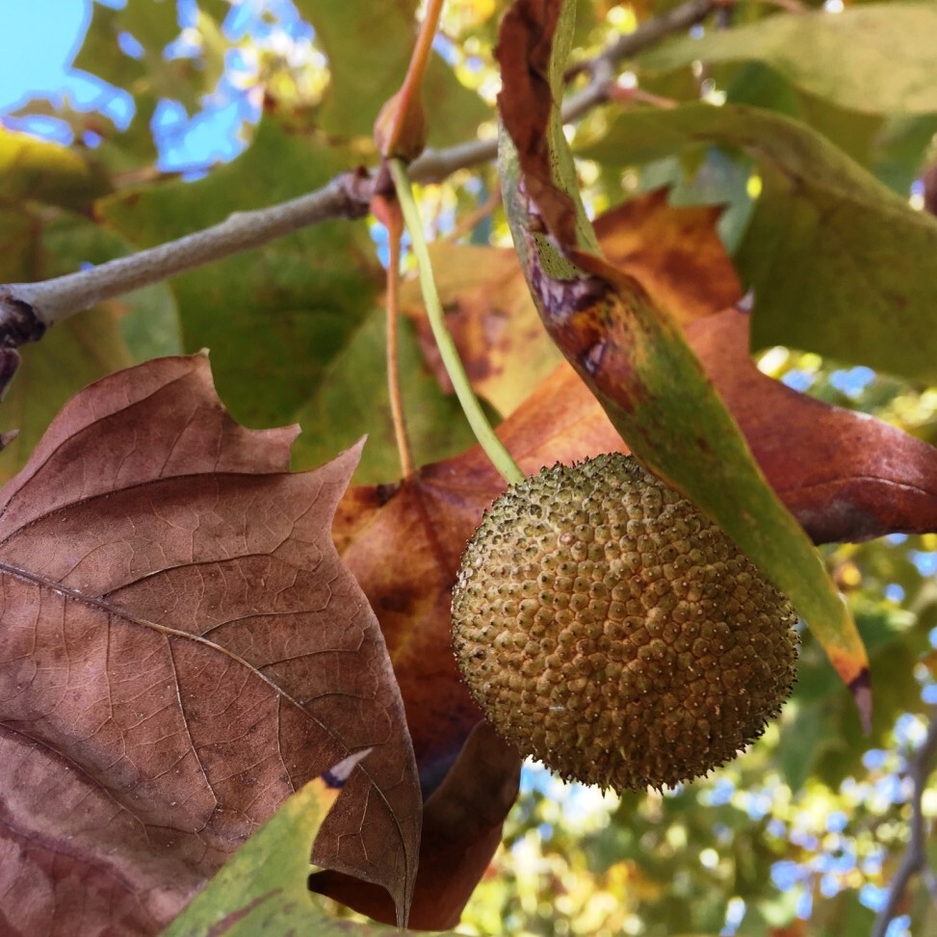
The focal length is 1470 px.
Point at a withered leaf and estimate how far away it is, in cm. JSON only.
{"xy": [419, 634], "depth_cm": 14.5}
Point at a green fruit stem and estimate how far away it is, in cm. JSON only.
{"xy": [445, 335], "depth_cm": 14.3}
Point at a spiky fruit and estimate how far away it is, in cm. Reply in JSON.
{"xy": [617, 628], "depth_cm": 12.5}
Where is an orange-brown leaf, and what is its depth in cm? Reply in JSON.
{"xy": [513, 313], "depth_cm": 19.2}
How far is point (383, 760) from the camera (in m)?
0.122
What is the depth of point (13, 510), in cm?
12.9
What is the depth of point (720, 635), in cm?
12.5
